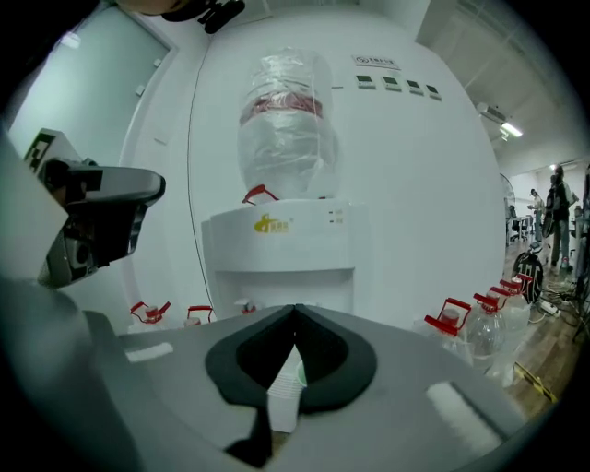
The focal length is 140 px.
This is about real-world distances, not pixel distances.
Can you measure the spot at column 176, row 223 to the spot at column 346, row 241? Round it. approximately 82 centimeters
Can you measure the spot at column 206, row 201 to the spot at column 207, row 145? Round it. approximately 29 centimeters
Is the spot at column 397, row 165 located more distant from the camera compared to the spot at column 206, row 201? no
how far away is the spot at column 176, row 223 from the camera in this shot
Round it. approximately 61 centimeters
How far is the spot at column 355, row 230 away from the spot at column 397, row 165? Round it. approximately 45 centimeters
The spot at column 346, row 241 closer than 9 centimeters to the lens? no
